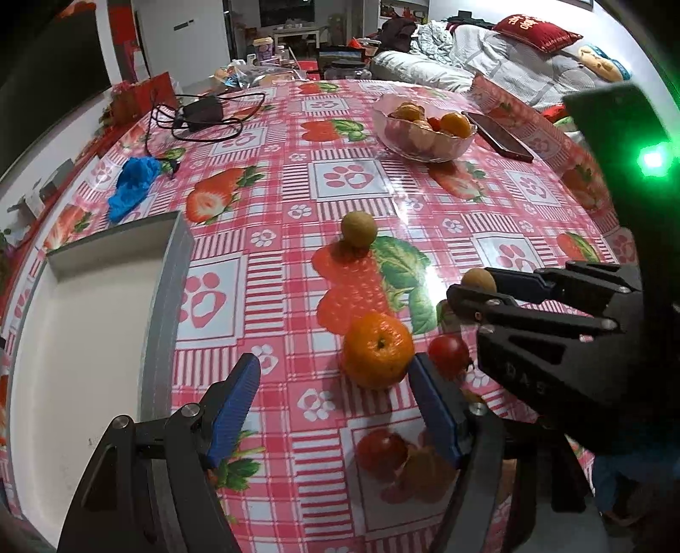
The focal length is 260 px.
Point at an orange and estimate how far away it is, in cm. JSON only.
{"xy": [378, 351], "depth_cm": 11.6}
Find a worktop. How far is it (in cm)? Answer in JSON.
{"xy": [298, 141], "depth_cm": 27.8}
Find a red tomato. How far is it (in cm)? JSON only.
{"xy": [381, 455], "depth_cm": 10.0}
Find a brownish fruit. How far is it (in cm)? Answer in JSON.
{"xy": [425, 468], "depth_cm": 10.8}
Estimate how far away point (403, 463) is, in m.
0.103
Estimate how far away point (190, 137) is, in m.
0.323
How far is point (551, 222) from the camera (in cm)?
21.4
